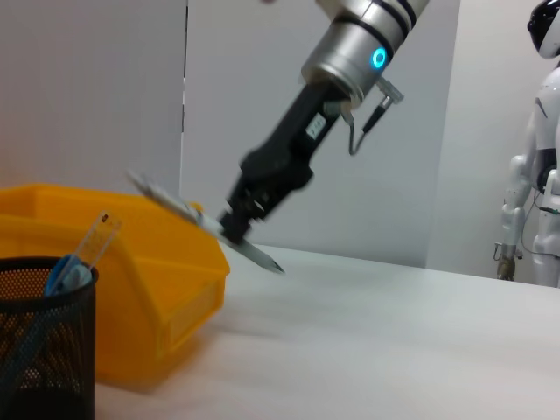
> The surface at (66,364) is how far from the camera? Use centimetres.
31.5
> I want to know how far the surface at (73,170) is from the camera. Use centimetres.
60.8
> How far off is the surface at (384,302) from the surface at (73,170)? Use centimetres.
39.0
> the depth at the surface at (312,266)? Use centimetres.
75.1
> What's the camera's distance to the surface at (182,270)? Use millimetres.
508
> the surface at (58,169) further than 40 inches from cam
no
